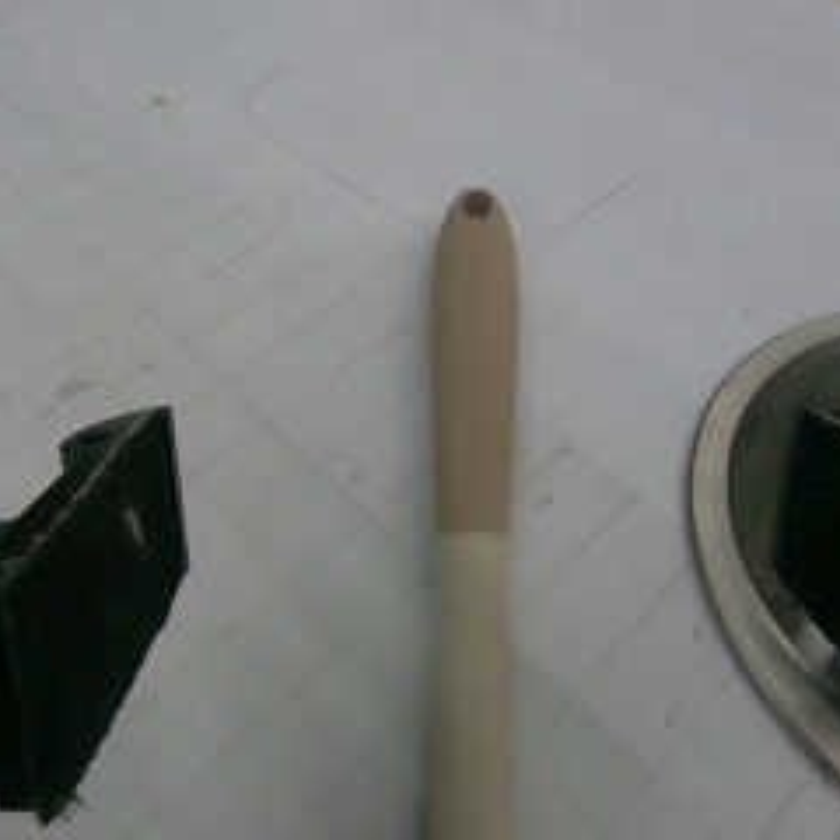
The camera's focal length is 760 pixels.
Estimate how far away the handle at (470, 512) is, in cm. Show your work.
Actual span ≈ 1.6 cm
Edge pixels: (434, 512), (507, 513)
Span in the image = √((507 - 434)² + (513 - 512)²) = 73 px
Distance = focal length · actual span / span in the image = 760 · 1.6 / 73 = 16.7 cm
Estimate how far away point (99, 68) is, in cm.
31.4
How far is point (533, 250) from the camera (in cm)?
23.2
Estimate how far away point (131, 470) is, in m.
0.083
